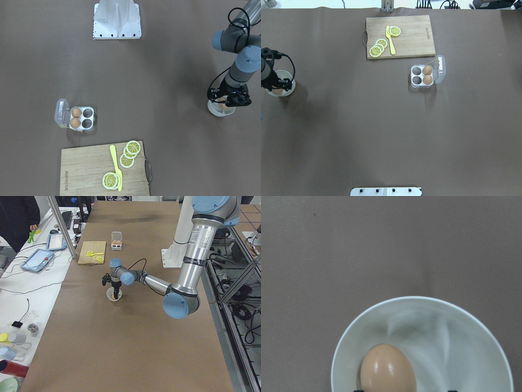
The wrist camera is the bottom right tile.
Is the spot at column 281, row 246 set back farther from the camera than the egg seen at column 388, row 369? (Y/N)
Y
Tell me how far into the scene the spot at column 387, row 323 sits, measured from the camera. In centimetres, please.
16.2
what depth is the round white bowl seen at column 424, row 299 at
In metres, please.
0.155
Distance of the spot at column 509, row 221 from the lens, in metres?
0.167
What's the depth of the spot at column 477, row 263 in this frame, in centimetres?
16.9
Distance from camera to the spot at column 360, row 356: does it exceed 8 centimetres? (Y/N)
Y
